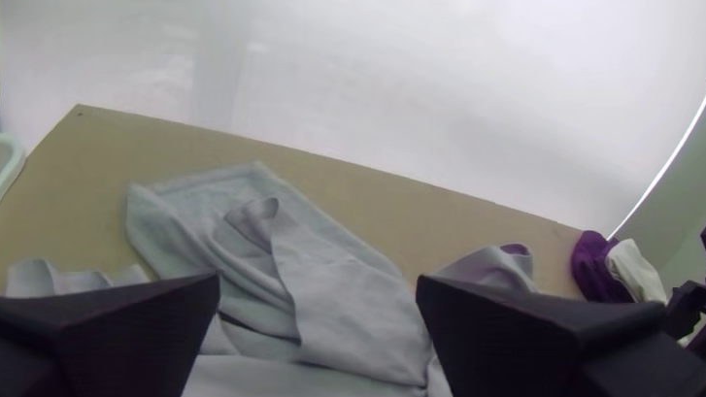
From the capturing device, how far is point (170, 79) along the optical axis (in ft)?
1.61

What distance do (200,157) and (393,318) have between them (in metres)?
0.30

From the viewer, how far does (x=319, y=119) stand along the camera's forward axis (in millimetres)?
585

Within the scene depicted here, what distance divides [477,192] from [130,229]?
2.243 ft

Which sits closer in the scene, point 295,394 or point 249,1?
point 295,394

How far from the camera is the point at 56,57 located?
0.40m

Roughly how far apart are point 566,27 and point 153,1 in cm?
74.3

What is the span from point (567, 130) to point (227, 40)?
72.7 centimetres

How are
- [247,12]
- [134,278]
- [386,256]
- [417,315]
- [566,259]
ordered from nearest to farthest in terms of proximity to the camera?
1. [134,278]
2. [417,315]
3. [386,256]
4. [247,12]
5. [566,259]

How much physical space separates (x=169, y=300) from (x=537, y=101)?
717mm

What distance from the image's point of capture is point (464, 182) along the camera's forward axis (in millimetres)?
714

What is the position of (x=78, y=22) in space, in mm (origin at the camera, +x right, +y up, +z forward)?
(-473, 317, 379)

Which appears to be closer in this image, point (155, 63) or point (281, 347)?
point (281, 347)

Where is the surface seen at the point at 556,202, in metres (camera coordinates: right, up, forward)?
(0.561, -0.010, 0.797)

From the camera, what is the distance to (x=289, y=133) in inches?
23.44

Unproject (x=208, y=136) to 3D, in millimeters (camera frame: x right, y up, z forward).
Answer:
(-199, 87, 429)

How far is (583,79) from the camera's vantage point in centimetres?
56.6

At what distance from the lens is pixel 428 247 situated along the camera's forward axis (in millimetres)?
431

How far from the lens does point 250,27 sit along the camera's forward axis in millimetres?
462

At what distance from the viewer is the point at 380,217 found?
0.44 metres

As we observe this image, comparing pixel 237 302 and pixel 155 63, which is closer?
pixel 237 302

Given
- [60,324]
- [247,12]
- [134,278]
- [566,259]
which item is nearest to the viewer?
[60,324]

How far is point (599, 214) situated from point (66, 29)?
1447mm
